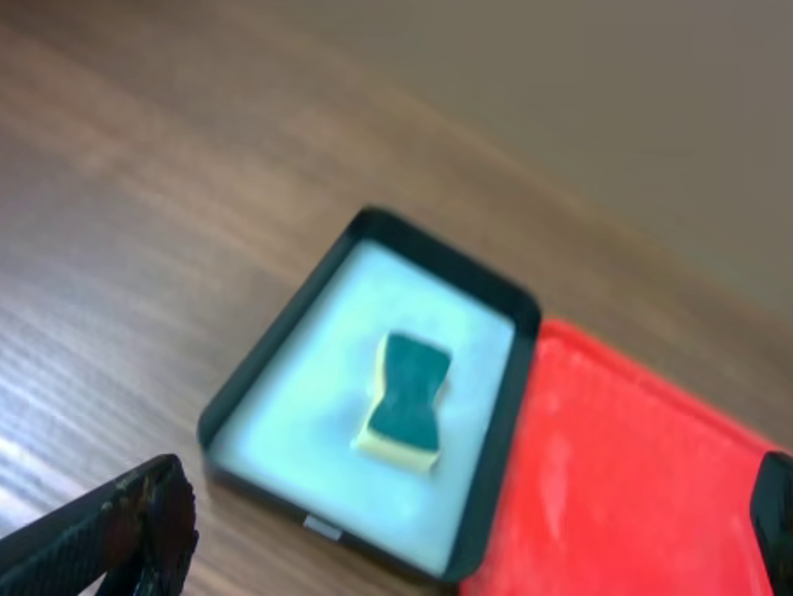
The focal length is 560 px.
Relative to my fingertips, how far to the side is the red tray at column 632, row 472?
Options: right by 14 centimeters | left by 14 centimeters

right by 14 centimeters

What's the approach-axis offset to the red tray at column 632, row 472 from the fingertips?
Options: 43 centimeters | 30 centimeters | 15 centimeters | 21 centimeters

30 centimeters

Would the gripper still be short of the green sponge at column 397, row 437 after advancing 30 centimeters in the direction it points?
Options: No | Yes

No

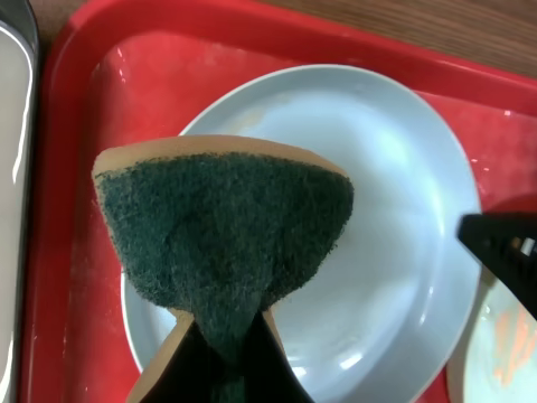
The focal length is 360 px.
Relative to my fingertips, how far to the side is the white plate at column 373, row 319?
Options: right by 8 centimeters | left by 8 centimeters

right by 8 centimeters

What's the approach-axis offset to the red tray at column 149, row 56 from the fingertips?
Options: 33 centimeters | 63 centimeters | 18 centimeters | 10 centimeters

10 centimeters

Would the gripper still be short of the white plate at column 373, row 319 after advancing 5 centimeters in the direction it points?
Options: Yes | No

Yes

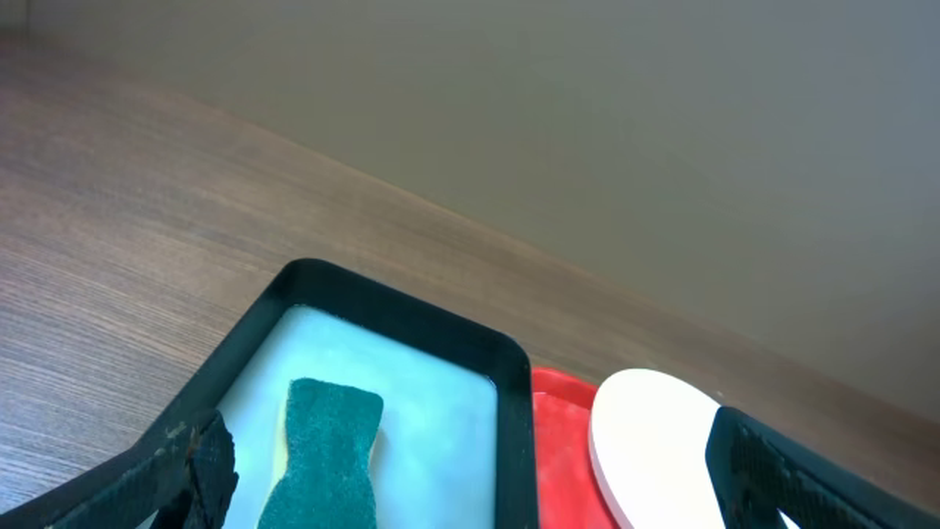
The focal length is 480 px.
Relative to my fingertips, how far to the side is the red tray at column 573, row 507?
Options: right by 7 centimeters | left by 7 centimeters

right by 7 centimeters

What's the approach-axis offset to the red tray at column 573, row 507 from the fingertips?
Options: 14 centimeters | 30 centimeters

14 centimeters

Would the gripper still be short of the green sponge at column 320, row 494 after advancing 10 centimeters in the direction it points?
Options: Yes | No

No

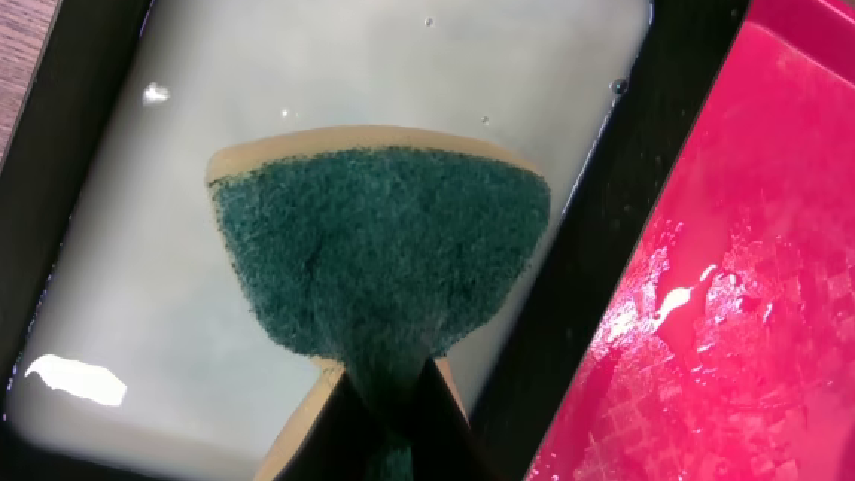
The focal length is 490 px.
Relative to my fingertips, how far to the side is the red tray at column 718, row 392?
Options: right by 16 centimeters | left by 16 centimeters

right by 16 centimeters

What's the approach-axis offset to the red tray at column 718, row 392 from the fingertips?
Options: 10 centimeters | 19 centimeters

10 centimeters

